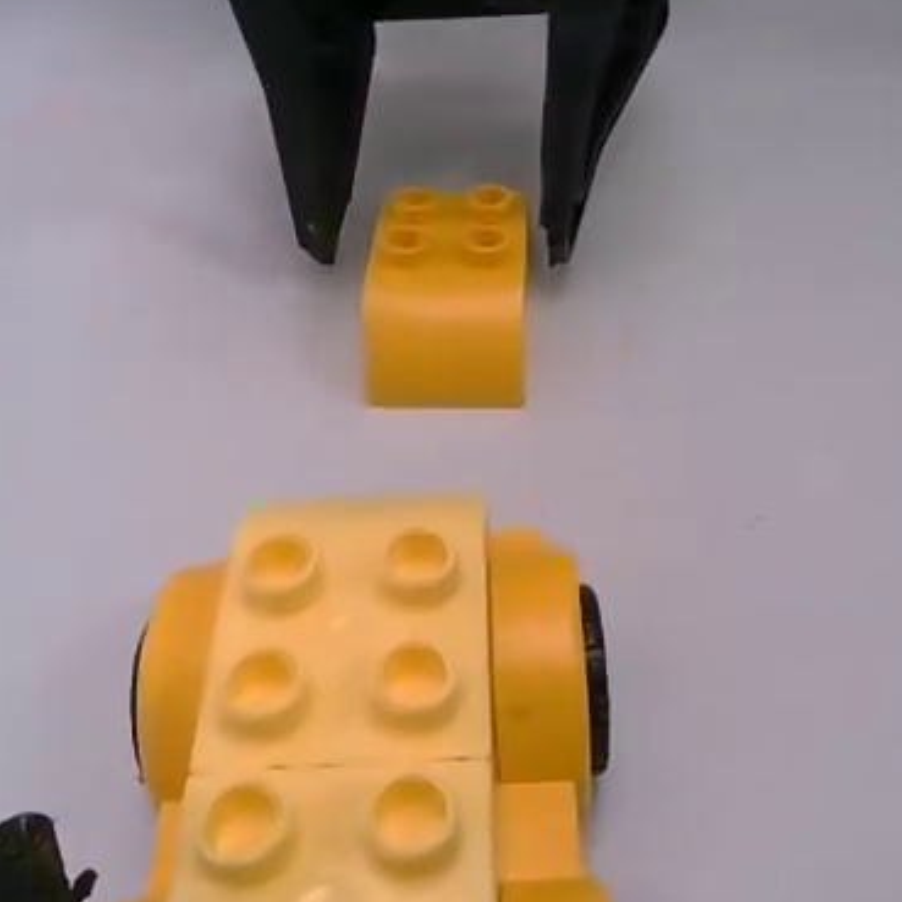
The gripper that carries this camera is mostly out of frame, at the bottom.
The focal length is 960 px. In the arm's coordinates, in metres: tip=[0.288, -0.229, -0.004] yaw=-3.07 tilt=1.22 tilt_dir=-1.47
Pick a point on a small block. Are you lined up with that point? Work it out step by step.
Small block: pixel (446, 321)
Where the gripper would land, going straight down: (528, 880)
Error right in the picture ≈ -0.016 m
Error up in the picture ≈ 0.114 m
Picture right, in the arm's axes = (cos(yaw), sin(yaw)) = (cos(-3.07), sin(-3.07)) = (-0.997, -0.072)
Picture up, in the arm's axes = (-sin(yaw), cos(yaw)) = (0.072, -0.997)
Move = error right × picture right + error up × picture up = -0.016 × (-0.997, -0.072) + 0.114 × (0.072, -0.997) = (0.024, -0.113) m
Target = tip + move = (0.288, -0.229) + (0.024, -0.113) = (0.312, -0.342) m
Distance to move = √(0.024² + (-0.113)²) = 0.116 m
Lined up (within 0.02 m)? 0.116 ≥ 0.02, so no
